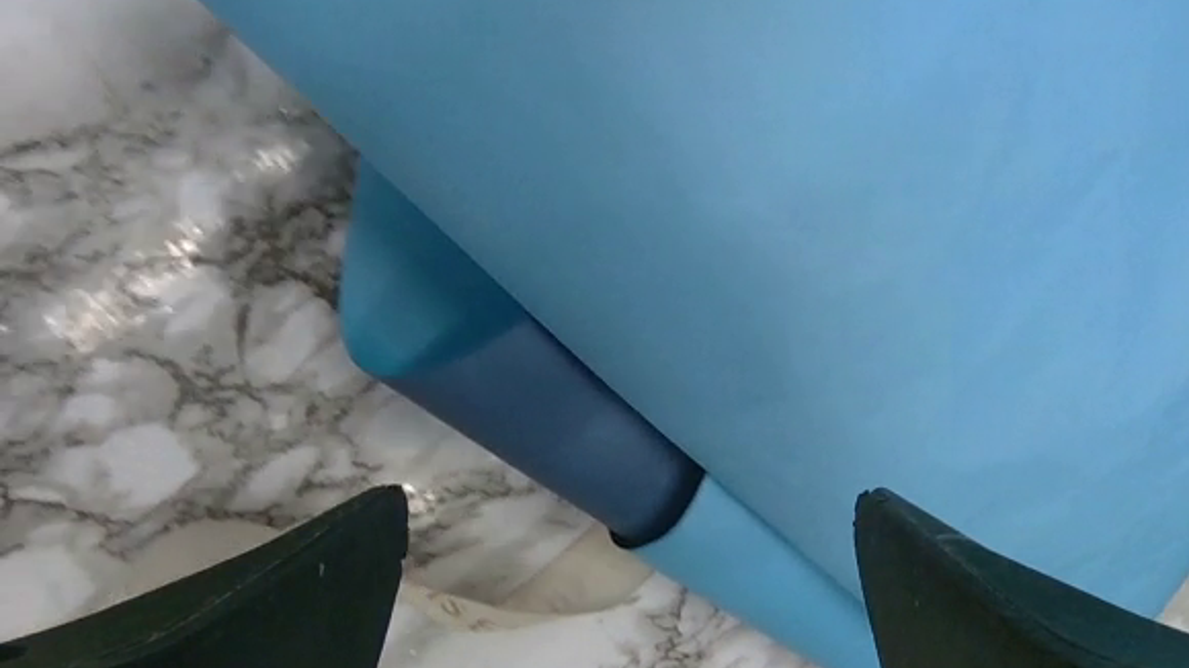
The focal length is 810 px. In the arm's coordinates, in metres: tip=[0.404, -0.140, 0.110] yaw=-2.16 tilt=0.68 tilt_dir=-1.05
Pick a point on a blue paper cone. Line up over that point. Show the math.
Blue paper cone: at (931, 220)
Going straight down, the gripper lands at: (569, 433)
Error right in the picture ≈ 0.070 m
Error up in the picture ≈ 0.049 m
Picture right, in the arm's axes = (cos(yaw), sin(yaw)) = (cos(-2.16), sin(-2.16)) = (-0.556, -0.831)
Picture up, in the arm's axes = (-sin(yaw), cos(yaw)) = (0.831, -0.556)
Move = error right · picture right + error up · picture up = 0.070 · (-0.556, -0.831) + 0.049 · (0.831, -0.556) = (0.002, -0.085) m
New position = tip + move = (0.404, -0.140) + (0.002, -0.085) = (0.406, -0.225) m
Length of the move = √(0.002² + (-0.085)²) = 0.085 m
Lined up before moving (within 0.02 m)? 0.085 ≥ 0.02, so no
